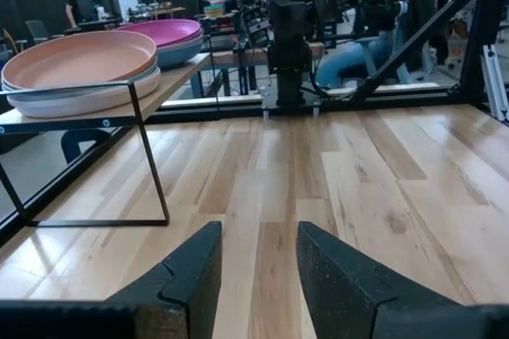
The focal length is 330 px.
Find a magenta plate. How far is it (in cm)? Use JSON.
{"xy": [186, 28], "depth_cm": 60.0}
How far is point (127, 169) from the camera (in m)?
0.580
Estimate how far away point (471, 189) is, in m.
0.406
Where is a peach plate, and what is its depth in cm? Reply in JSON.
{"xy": [93, 57], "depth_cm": 44.8}
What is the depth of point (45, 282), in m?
0.349
